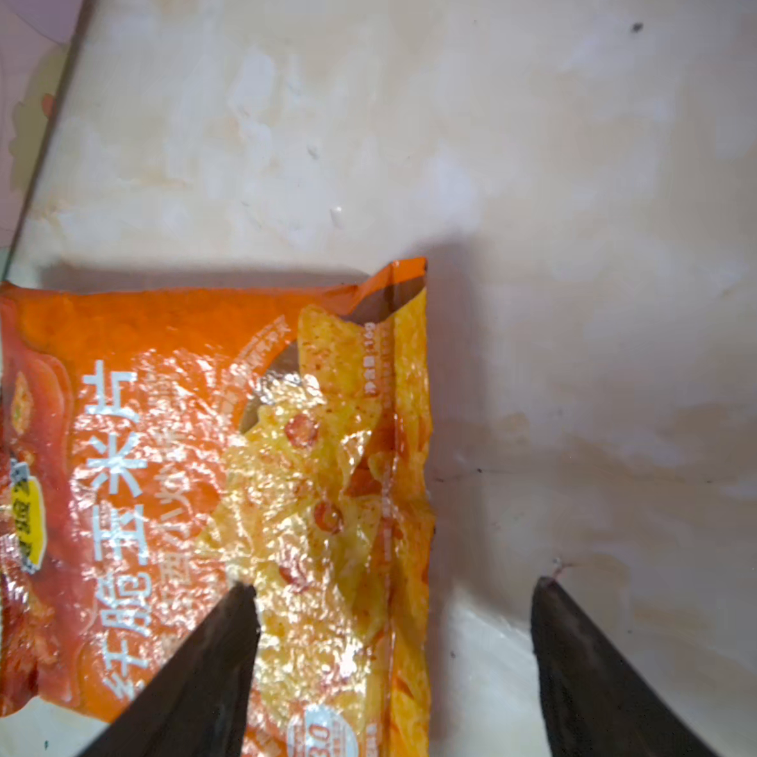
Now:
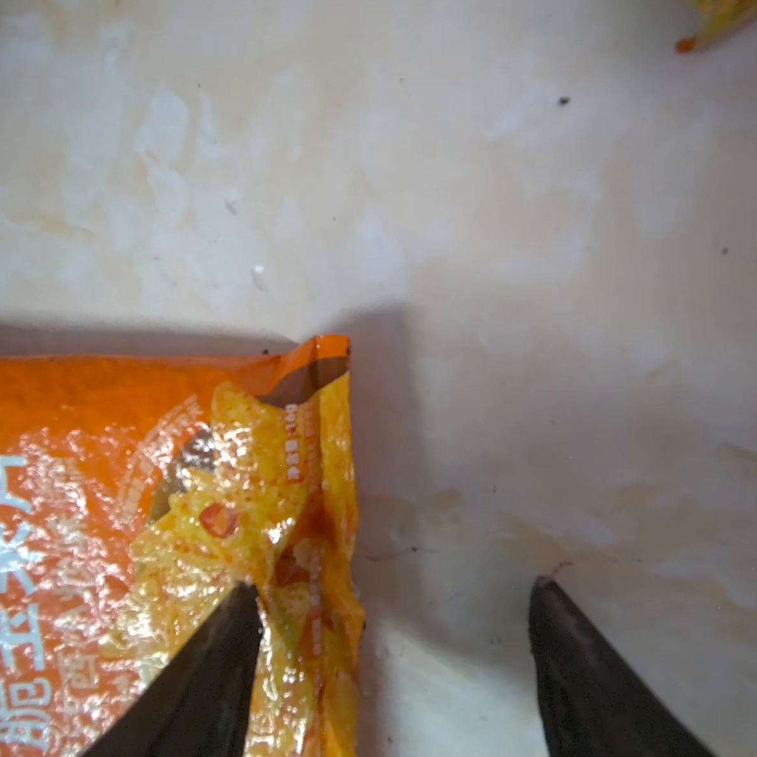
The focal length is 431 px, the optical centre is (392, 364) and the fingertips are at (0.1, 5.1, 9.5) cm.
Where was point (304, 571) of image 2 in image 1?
[377, 483]
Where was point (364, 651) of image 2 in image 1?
[428, 568]
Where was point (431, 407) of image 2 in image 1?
[498, 333]
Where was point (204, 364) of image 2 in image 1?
[289, 291]
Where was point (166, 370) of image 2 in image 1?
[256, 296]
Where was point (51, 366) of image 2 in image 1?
[158, 295]
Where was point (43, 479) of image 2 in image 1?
[150, 392]
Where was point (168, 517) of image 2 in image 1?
[257, 428]
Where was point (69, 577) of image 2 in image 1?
[169, 482]
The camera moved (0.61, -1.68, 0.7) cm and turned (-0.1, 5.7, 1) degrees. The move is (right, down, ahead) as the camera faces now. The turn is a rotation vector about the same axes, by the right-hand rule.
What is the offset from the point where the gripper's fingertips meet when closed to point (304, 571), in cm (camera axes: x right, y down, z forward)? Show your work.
Same point in image 1: (377, 483)
Lens distortion: small
Without the rotation = (377, 483) rotated by (0.1, -5.7, -1) degrees = (336, 484)
Shift in y = 484 - 571 = -87 px
Pixels from centre = 484 - 364 = 120 px
Depth = (focal length * move down - pixels from centre * move ahead) / shift = (431 * (-1.68) - 120 * 0.7) / (-87) = (-724.08 - 84) / (-87) = -808.08 / (-87) = 9.3 cm
Right of the camera ~ -1.9 cm
Down from the camera ~ 4.2 cm
From the fingertips = (right, down, depth) - fingertips = (-1.9, 4.2, 9.3) - (0.1, 5.1, 9.5) = (-2.0, -0.9, -0.2) cm
If I closed now, would that point be between the fingertips? yes
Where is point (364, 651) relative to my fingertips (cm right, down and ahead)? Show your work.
Same point in image 1: (428, 568)
Lens distortion: small
Without the rotation = (428, 568) rotated by (0.1, -5.7, -1) degrees = (389, 566)
Shift in y = 566 - 651 = -85 px
Pixels from centre = 566 - 364 = 202 px
Depth = (focal length * move down - pixels from centre * move ahead) / shift = (431 * (-1.68) - 202 * 0.7) / (-85) = (-724.08 - 141.4) / (-85) = -865.48 / (-85) = 10.2 cm
Right of the camera ~ -0.7 cm
Down from the camera ~ 6.4 cm
From the fingertips = (right, down, depth) - fingertips = (-0.7, 6.4, 10.2) - (0.1, 5.1, 9.5) = (-0.8, 1.3, 0.7) cm
If I closed now, would that point be between the fingertips? maybe
